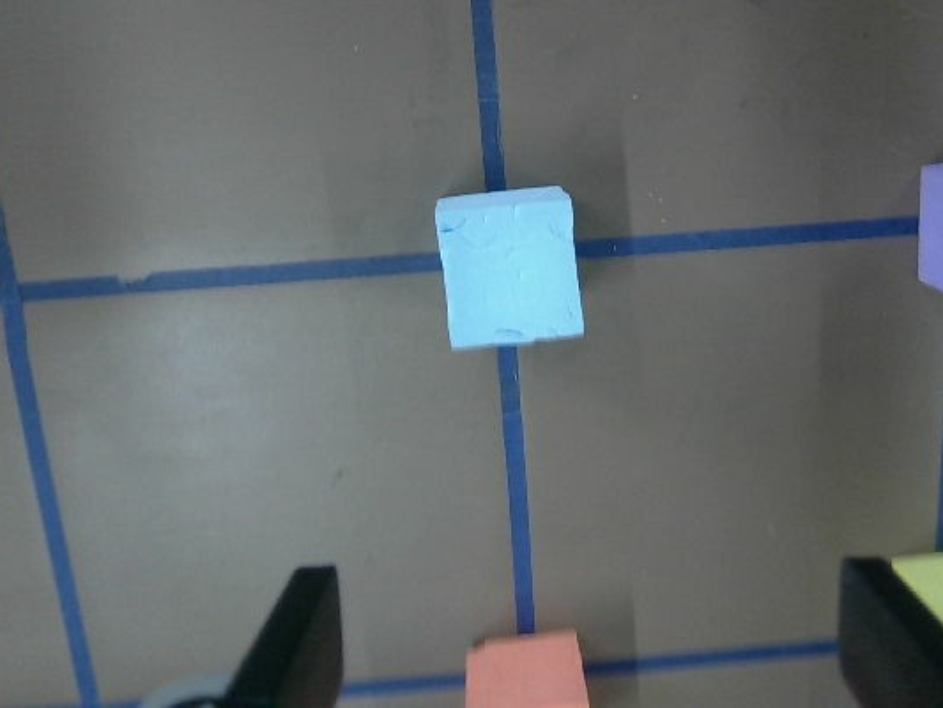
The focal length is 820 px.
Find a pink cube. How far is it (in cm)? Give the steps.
Position in the image: (533, 671)
Edges: (467, 669), (582, 669)
Span in pixels = 582 - 467 = 115 px
Physical span ~ 6.1 cm
Distance from the camera = focal length * physical span / span in pixels = 820 * 6.1 / 115 = 43.5 cm
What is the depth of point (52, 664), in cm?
45.3
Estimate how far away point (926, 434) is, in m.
0.446
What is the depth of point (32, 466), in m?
0.427
